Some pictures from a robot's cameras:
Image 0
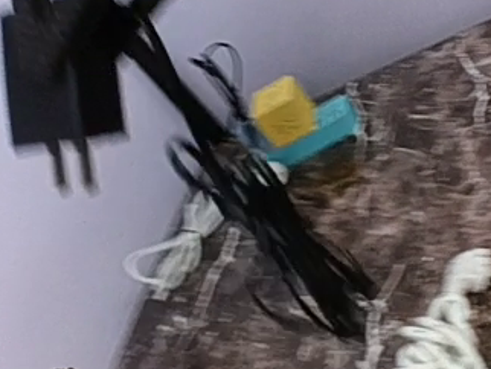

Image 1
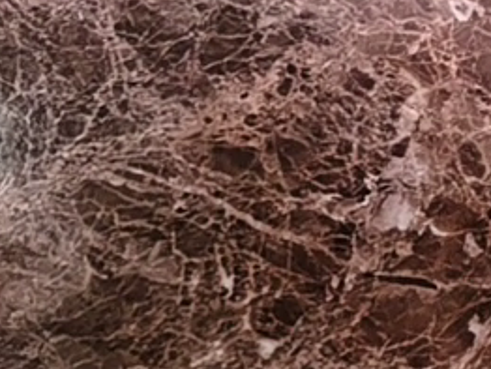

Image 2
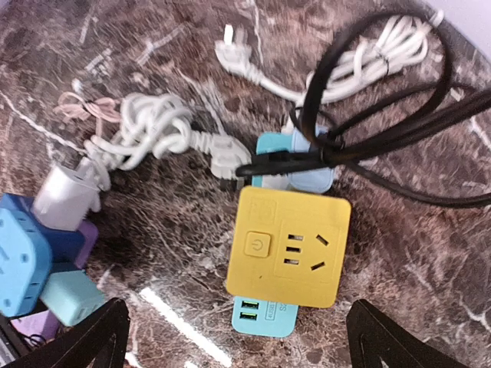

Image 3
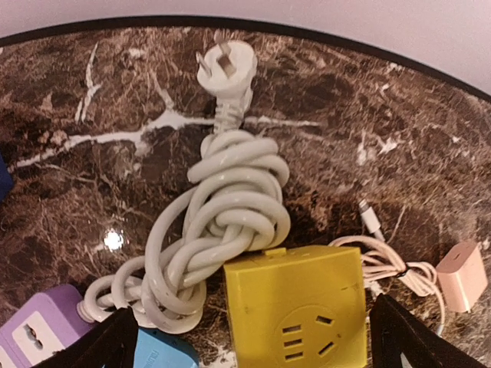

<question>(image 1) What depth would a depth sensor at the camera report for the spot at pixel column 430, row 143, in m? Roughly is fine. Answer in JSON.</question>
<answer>{"value_m": 0.18}</answer>
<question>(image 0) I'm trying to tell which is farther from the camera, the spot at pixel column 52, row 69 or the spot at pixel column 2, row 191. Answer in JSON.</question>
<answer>{"value": "spot at pixel column 2, row 191"}</answer>
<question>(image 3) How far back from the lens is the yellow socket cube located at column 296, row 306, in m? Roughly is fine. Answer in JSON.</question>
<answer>{"value_m": 0.09}</answer>
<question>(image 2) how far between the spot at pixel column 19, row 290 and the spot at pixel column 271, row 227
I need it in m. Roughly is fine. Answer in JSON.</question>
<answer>{"value_m": 0.16}</answer>
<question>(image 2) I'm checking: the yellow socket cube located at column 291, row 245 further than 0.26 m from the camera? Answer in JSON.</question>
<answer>{"value": false}</answer>
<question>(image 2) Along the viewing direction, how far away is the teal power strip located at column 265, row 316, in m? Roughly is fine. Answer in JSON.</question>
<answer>{"value_m": 0.18}</answer>
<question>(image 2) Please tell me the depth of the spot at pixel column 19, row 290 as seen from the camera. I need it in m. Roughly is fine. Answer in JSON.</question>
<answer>{"value_m": 0.11}</answer>
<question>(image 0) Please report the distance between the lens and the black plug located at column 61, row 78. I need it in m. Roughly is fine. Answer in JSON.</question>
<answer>{"value_m": 0.14}</answer>
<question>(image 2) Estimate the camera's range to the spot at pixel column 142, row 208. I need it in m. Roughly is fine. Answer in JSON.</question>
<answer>{"value_m": 0.23}</answer>
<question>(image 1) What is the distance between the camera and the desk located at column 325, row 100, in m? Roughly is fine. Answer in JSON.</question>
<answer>{"value_m": 0.18}</answer>
